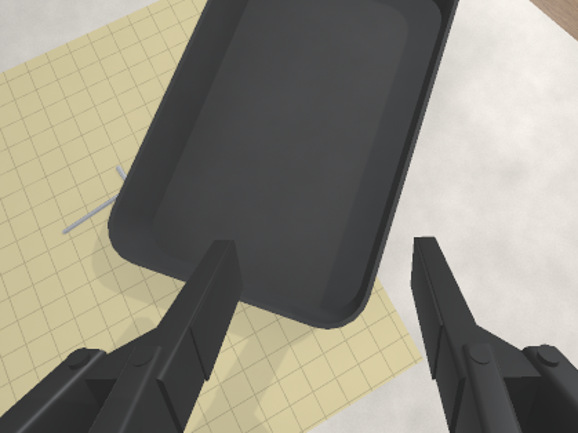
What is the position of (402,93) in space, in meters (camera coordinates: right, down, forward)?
(0.078, -0.085, 0.217)

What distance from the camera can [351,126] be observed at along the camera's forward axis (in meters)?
0.22

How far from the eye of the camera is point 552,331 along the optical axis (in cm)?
19.7

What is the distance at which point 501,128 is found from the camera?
209 mm

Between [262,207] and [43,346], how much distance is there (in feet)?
0.50

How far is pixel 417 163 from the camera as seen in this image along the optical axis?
21.7 centimetres

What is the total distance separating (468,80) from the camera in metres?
0.21

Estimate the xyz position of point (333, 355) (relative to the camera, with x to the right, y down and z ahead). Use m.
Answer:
(0.029, 0.081, 0.215)

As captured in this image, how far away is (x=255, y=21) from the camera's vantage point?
236 millimetres

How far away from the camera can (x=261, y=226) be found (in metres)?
0.22

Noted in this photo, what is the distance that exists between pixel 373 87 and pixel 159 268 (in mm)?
169

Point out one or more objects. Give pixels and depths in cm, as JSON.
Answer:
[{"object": "tray", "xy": [294, 113], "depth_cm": 22.7}, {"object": "hex key", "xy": [98, 208], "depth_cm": 24.1}]

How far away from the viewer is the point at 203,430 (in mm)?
223
